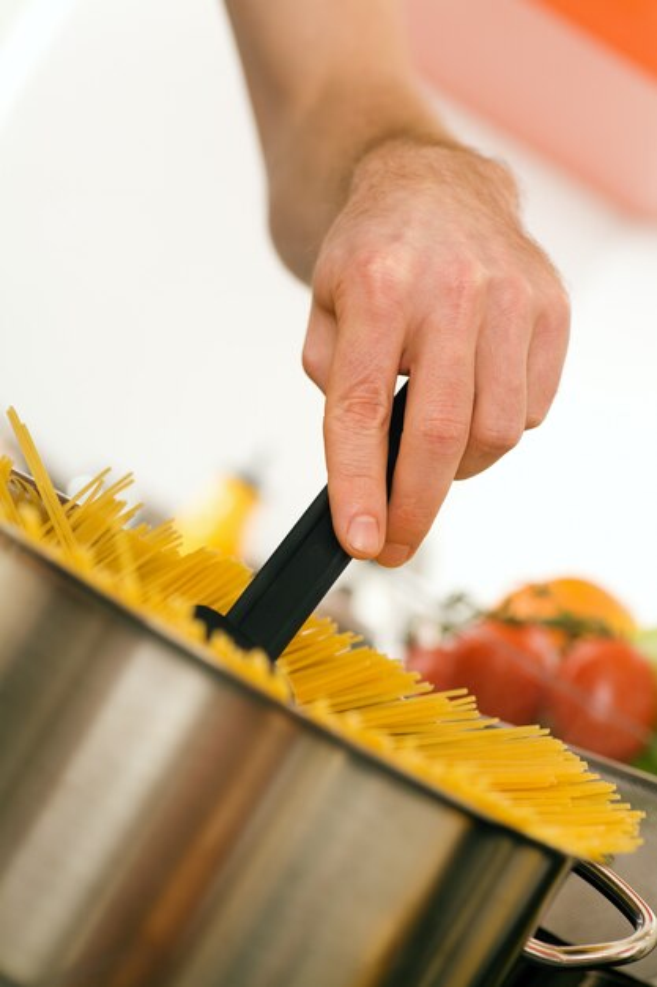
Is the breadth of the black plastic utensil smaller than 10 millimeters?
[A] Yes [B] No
[B]

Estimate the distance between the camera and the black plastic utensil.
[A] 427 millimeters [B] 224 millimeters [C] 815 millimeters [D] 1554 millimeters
[C]

